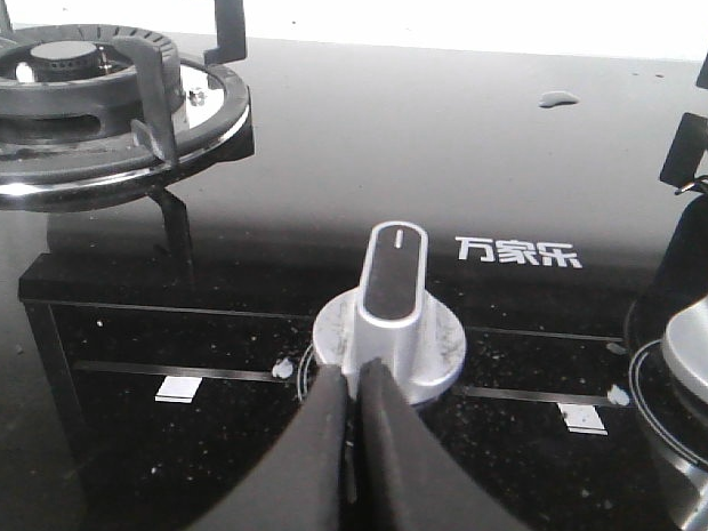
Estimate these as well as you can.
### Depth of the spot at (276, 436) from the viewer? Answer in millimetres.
approximately 155 millimetres

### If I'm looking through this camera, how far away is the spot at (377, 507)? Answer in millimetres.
approximately 73 millimetres

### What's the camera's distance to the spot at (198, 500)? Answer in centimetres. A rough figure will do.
approximately 14 centimetres

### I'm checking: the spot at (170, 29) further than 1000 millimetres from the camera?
no

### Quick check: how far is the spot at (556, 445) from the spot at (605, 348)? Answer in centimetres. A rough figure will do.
approximately 5 centimetres

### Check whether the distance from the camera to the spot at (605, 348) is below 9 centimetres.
no

